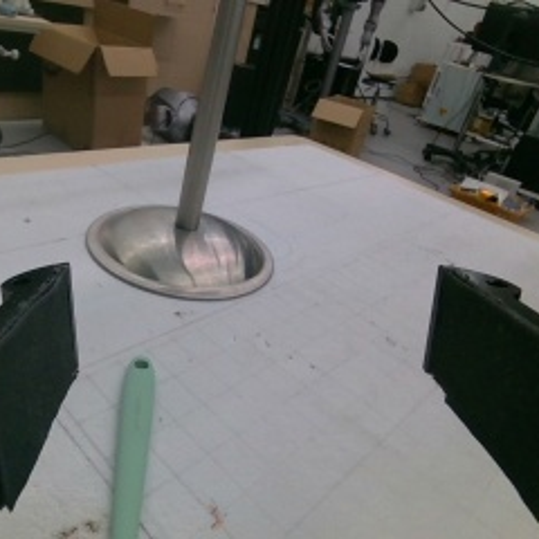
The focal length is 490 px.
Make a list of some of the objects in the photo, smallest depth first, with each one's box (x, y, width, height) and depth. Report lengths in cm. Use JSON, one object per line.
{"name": "green utensil handle", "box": [110, 357, 45, 182], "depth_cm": 24.5}
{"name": "metal pole", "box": [175, 0, 72, 231], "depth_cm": 33.9}
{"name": "metal bowl", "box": [88, 207, 184, 92], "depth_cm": 36.7}
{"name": "cardboard box", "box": [29, 0, 128, 148], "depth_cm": 216.3}
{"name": "cardboard box", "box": [310, 94, 65, 63], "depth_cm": 294.3}
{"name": "cardboard box", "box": [146, 0, 72, 94], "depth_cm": 300.8}
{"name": "metal pole", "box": [319, 7, 38, 90], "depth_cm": 355.2}
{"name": "black office chair", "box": [362, 38, 38, 97], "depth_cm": 386.4}

